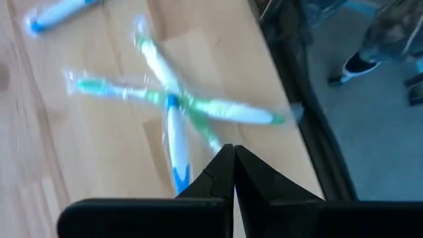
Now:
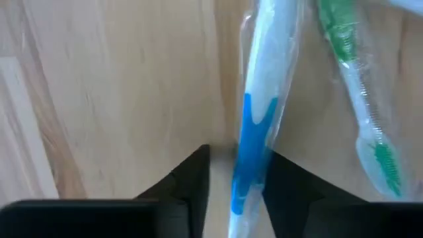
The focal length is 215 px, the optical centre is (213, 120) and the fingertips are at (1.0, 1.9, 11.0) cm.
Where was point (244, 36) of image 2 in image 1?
[164, 141]
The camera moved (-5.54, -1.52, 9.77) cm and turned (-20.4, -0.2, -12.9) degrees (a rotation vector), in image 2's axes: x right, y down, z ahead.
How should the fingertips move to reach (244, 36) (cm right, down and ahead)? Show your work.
In image 1: (164, 141)
Lens distortion: small
Corrected for the turn = (164, 141) rotated by (20.4, 0.2, 12.9) degrees = (168, 52)
Parallax in x = 168 - 244 = -76 px
Pixels from centre = 168 - 213 = -45 px
Depth = (focal length * move right - pixels from centre * move ahead) / parallax = (215 * (-5.54) - (-45) * 9.77) / (-76) = (-1191.1 - (-439.65)) / (-76) = -751.45 / (-76) = 9.9 cm
Right of the camera = (x - centre x) * depth / focal length = (244 - 213) * 9.9 / 215 = 1.4 cm
Down from the camera = (y - centre y) * depth / focal length = (36 - 120) * 9.9 / 215 = -3.9 cm
Offset = (right, down, depth) - fingertips = (1.4, -3.9, 9.9) - (1.0, 1.9, 11.0) = (0.4, -5.8, -1.1) cm
Is that point where the fingertips would close? no
